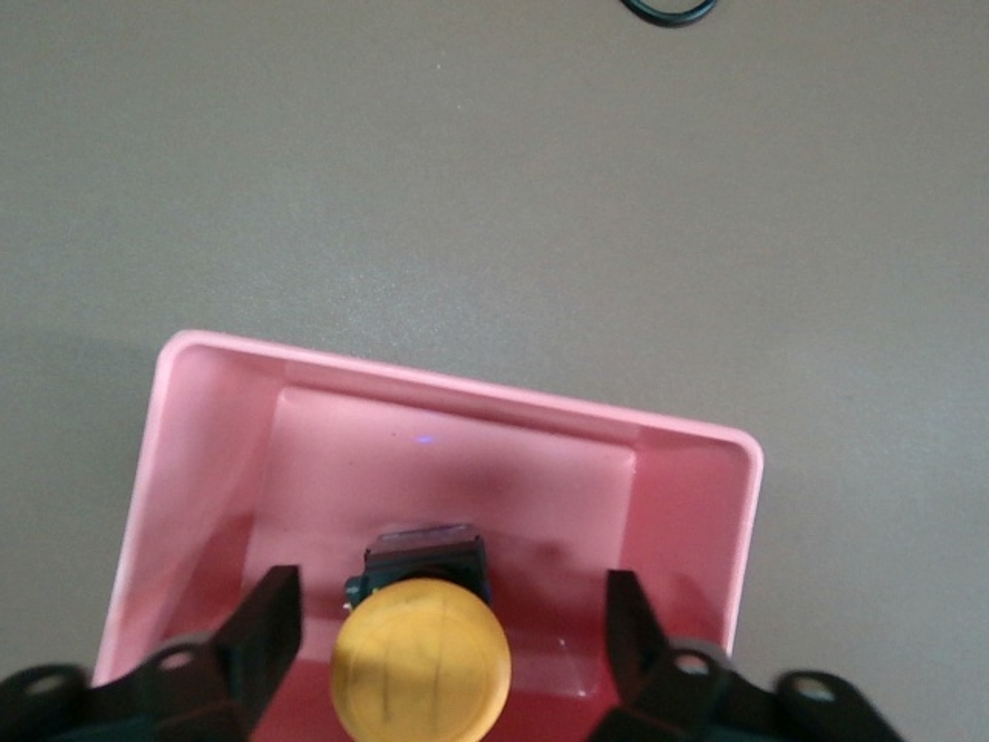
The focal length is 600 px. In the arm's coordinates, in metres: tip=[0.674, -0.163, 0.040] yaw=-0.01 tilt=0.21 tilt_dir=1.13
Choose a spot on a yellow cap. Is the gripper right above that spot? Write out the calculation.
Yellow cap: at (421, 668)
Going straight down, the gripper lands at: (458, 591)
Error right in the picture ≈ -0.009 m
Error up in the picture ≈ -0.005 m
Picture right, in the arm's axes = (cos(yaw), sin(yaw)) = (cos(-0.01), sin(-0.01)) = (1.000, -0.010)
Picture up, in the arm's axes = (-sin(yaw), cos(yaw)) = (0.010, 1.000)
Move = error right × picture right + error up × picture up = -0.009 × (1.000, -0.010) + (-0.005) × (0.010, 1.000) = (-0.009, -0.005) m
Goal = tip + move = (0.674, -0.163) + (-0.009, -0.005) = (0.665, -0.168) m
Length of the move = √((-0.009)² + (-0.005)²) = 0.010 m
Lined up (within 0.02 m)? 0.010 < 0.02, so yes
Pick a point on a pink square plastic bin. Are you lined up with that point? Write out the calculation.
Pink square plastic bin: at (286, 455)
Going straight down, the gripper lands at: (458, 591)
Error right in the picture ≈ -0.056 m
Error up in the picture ≈ 0.035 m
Picture right, in the arm's axes = (cos(yaw), sin(yaw)) = (cos(-0.01), sin(-0.01)) = (1.000, -0.010)
Picture up, in the arm's axes = (-sin(yaw), cos(yaw)) = (0.010, 1.000)
Move = error right × picture right + error up × picture up = -0.056 × (1.000, -0.010) + 0.035 × (0.010, 1.000) = (-0.056, 0.036) m
Goal = tip + move = (0.674, -0.163) + (-0.056, 0.036) = (0.618, -0.127) m
Length of the move = √((-0.056)² + 0.036²) = 0.067 m
Lined up (within 0.02 m)? 0.067 ≥ 0.02, so no
